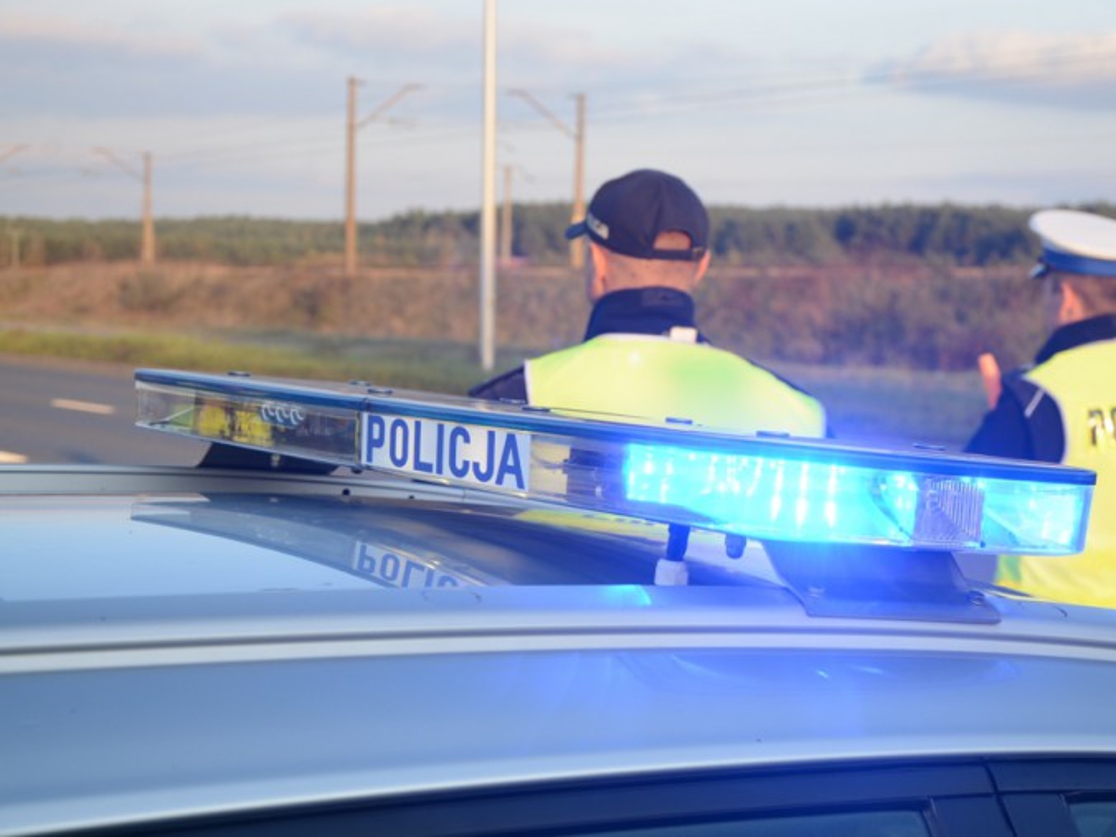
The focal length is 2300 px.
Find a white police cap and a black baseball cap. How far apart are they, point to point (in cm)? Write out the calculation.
White police cap: at (1088, 245), depth ≈ 447.4 cm
Black baseball cap: at (644, 217), depth ≈ 414.6 cm
Difference in the image plane ≈ 86.5 cm
Depth difference = 447.4 − 414.6 = 32.8 cm
Straight-line distance = √(difference in the image plane² + depth difference²) = √(86.5² + 32.8²) = 92.5 cm
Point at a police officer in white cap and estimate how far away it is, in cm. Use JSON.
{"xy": [1103, 425], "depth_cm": 426.7}
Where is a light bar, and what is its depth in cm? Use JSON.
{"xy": [639, 463], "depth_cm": 284.2}
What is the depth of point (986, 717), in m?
2.71
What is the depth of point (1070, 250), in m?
4.48
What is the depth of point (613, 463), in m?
2.86
